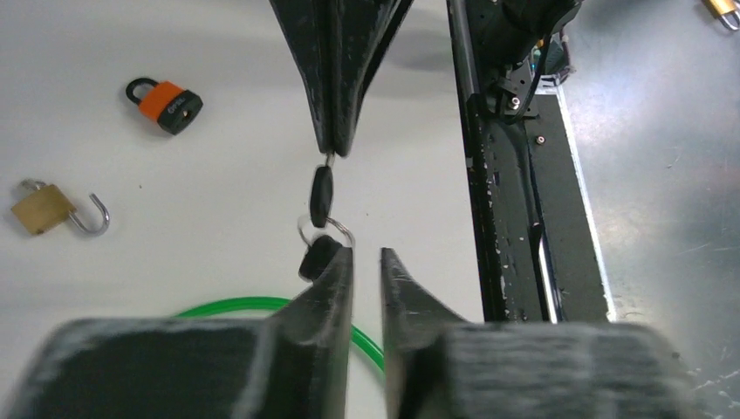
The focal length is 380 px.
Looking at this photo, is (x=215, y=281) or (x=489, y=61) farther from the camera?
(x=489, y=61)

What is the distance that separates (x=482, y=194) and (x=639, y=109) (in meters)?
0.275

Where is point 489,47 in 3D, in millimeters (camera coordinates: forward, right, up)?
(460, 143, 201)

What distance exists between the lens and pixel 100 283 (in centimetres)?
32.2

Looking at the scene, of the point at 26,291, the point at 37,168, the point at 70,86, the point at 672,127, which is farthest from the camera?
the point at 672,127

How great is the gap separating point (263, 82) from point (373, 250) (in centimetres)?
22.3

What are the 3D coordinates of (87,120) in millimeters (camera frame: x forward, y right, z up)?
(365, -280, 88)

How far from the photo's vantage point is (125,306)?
1.048ft

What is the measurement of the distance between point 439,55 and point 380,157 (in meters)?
0.171

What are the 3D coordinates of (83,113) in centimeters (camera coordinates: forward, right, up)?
(36.7, -28.6, 9.6)

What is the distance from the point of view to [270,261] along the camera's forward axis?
35.5cm

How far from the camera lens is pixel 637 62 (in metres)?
0.535

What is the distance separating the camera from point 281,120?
40.4 cm

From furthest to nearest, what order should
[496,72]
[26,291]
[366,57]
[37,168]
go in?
[496,72] → [37,168] → [26,291] → [366,57]

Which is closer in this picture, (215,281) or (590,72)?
(215,281)

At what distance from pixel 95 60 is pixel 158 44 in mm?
63

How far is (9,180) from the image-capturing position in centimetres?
33.4

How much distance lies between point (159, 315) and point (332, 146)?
0.261m

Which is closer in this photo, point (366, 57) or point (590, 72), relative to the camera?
point (366, 57)

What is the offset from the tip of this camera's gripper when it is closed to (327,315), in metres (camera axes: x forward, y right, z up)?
(-0.068, -0.007, -0.005)

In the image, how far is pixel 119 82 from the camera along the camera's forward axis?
1.259 ft

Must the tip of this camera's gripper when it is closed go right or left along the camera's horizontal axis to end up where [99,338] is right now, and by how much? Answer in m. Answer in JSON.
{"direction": "left", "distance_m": 0.022}

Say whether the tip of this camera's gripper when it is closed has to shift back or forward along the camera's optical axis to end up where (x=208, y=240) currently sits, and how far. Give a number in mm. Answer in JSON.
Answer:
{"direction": "forward", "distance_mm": 200}

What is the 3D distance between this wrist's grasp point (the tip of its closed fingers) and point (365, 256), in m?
0.227

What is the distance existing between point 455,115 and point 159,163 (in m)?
0.327

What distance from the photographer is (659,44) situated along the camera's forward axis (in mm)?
557

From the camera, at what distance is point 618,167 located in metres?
0.466
